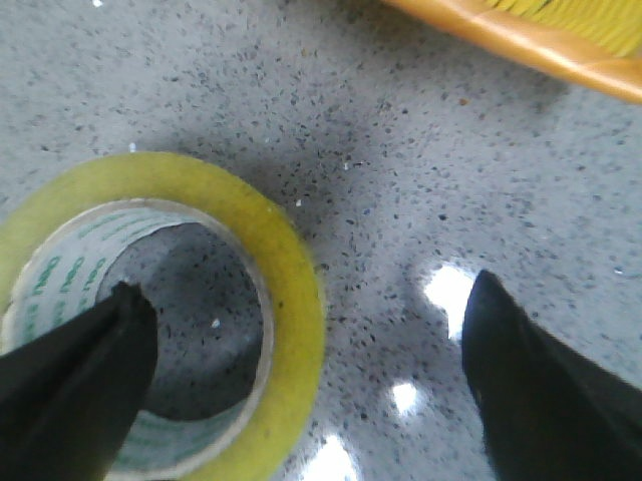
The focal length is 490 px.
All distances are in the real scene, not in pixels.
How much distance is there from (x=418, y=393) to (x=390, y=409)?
12mm

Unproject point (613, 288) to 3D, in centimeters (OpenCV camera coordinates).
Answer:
(10.9, 2.6, 18.5)

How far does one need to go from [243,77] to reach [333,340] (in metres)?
0.113

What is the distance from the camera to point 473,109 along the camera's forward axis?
19.7 centimetres

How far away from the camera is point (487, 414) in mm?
94

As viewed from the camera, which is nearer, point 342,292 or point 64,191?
point 64,191

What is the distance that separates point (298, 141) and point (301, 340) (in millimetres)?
88

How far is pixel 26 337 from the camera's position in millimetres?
158

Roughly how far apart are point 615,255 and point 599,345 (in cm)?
3.4

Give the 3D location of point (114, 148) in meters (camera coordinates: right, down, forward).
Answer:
(-0.086, -0.029, 0.206)

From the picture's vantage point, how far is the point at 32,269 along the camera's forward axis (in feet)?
0.510

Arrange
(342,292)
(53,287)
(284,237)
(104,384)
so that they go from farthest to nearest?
(342,292), (53,287), (284,237), (104,384)

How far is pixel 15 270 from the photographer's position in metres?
0.153

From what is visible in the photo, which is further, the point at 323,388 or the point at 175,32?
the point at 175,32

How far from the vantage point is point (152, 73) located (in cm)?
20.9

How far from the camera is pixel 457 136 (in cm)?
19.6

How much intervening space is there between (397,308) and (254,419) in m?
0.072

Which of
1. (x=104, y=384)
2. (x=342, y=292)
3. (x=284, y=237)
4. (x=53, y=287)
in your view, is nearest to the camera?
(x=104, y=384)

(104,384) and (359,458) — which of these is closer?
(104,384)

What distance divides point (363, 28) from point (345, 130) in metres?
0.044

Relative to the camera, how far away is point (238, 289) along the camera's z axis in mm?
195

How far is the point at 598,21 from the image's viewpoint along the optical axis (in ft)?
0.457

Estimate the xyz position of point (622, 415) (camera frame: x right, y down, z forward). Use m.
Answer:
(0.040, 0.026, 0.066)
